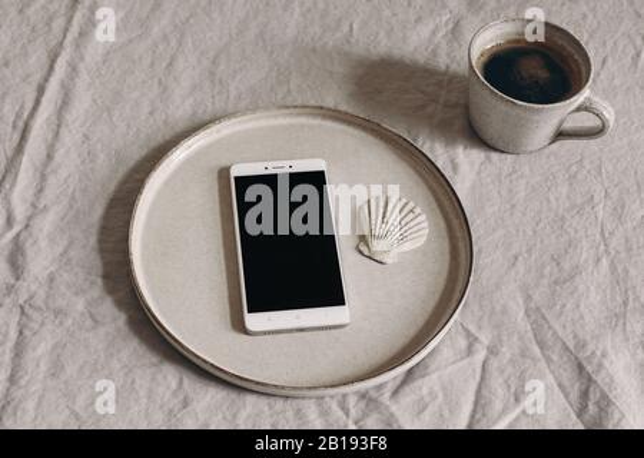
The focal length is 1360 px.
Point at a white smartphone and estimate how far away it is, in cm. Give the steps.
Position in the image: (286, 246)
Opposite edges: (274, 162), (301, 329)
Span in the image = √((301 - 274)² + (329 - 162)²) = 169 px
Actual span ≈ 12.8 cm
Distance = focal length × actual span / span in the image = 1360 × 12.8 / 169 = 103.0 cm
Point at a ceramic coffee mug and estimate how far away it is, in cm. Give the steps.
Position in the image: (524, 115)
Opposite edges: (470, 67), (607, 130)
Span in the image = √((607 - 470)² + (130 - 67)²) = 151 px
Actual span ≈ 12.0 cm
Distance = focal length × actual span / span in the image = 1360 × 12.0 / 151 = 108.1 cm
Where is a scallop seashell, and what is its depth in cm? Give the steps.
Position in the image: (391, 228)
Opposite edges: (358, 244), (424, 213)
Span in the image = √((424 - 358)² + (244 - 213)²) = 73 px
Actual span ≈ 5.6 cm
Distance = focal length × actual span / span in the image = 1360 × 5.6 / 73 = 104.3 cm
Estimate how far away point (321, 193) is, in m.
1.058
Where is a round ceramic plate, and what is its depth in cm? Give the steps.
Position in the image: (372, 288)
Opposite edges: (132, 228), (467, 285)
Span in the image = √((467 - 132)² + (285 - 228)²) = 340 px
Actual span ≈ 25.8 cm
Distance = focal length × actual span / span in the image = 1360 × 25.8 / 340 = 103.2 cm
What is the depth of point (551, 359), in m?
1.017
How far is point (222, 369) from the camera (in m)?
0.972
